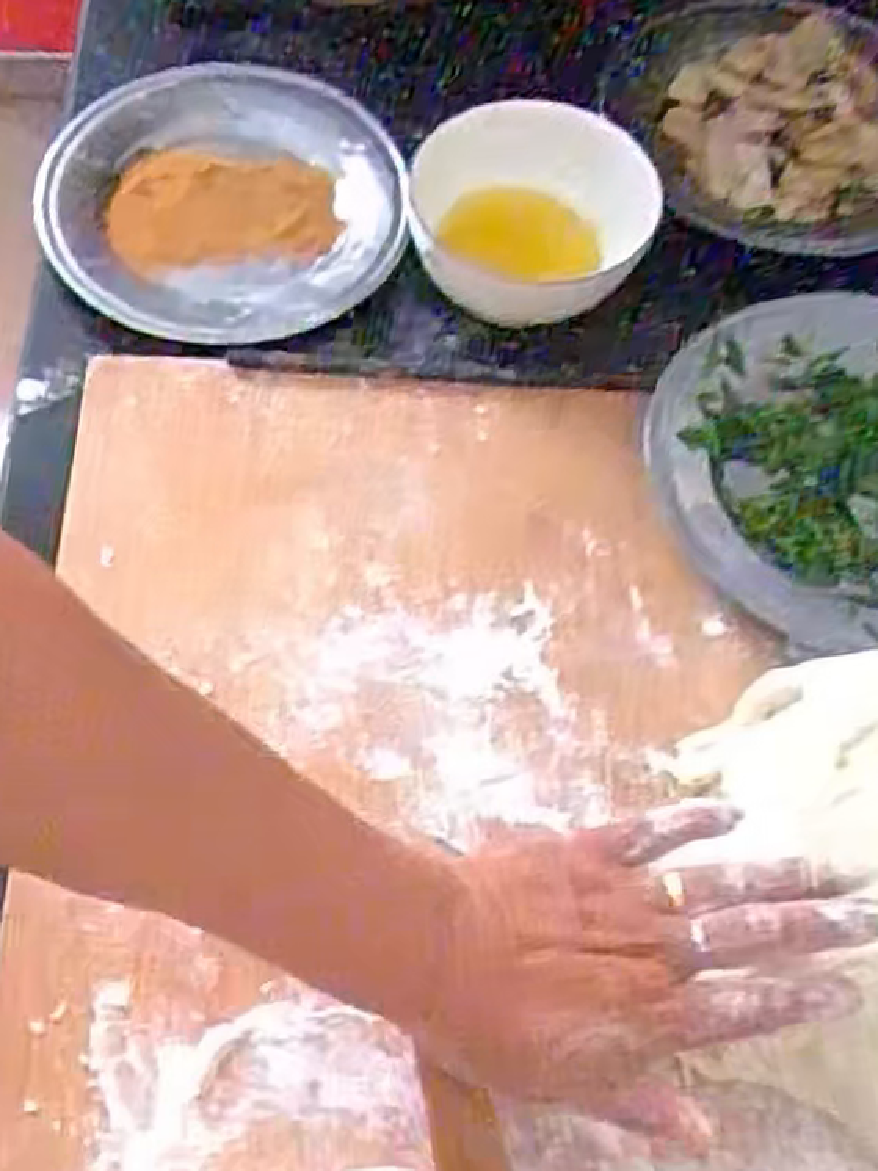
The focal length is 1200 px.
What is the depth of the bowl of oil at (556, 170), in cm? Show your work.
Edges: (408, 215), (662, 215)
Real size ≈ 13.7 cm
Size in the image = 662 - 408 = 254 px
Depth = focal length × real size / size in the image = 1200 × 13.7 / 254 = 64.7 cm
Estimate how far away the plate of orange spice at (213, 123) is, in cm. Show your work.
Edges: (32, 206), (407, 206)
Real size ≈ 21.9 cm
Size in the image = 407 - 32 = 375 px
Depth = focal length × real size / size in the image = 1200 × 21.9 / 375 = 70.1 cm
